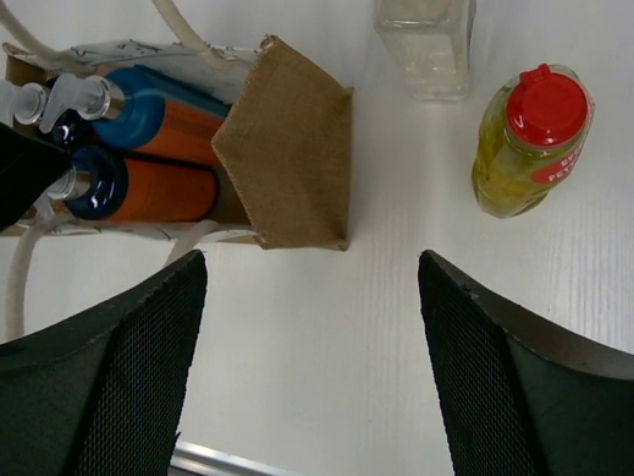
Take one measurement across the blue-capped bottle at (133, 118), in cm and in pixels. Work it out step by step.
True size ≈ 5.8 cm
Opposite edges: (128, 149), (144, 67)
Size in pixels = √((144 − 128)² + (149 − 67)²) = 84 px
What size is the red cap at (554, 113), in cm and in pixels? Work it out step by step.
True size ≈ 2.8 cm
Opposite edges: (513, 91), (581, 127)
Size in pixels = √((581 − 513)² + (127 − 91)²) = 77 px
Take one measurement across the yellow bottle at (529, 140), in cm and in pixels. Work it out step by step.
True size ≈ 4.5 cm
Opposite edges: (482, 125), (577, 157)
Size in pixels = √((577 − 482)² + (157 − 125)²) = 100 px
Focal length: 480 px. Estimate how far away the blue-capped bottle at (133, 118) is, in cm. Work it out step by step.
Distance = focal length × true size ÷ size in pixels = 480 × 5.8 ÷ 84 = 33.1 cm
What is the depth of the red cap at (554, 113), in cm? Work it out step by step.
Distance = focal length × true size ÷ size in pixels = 480 × 2.8 ÷ 77 = 17.5 cm
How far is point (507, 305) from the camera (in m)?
0.101
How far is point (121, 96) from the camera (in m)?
0.313
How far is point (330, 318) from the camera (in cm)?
41.1
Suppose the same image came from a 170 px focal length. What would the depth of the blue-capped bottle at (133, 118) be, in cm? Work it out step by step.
Distance = focal length × true size ÷ size in pixels = 170 × 5.8 ÷ 84 = 11.7 cm
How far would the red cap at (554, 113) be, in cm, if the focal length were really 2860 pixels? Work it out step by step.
Distance = focal length × true size ÷ size in pixels = 2860 × 2.8 ÷ 77 = 104.0 cm
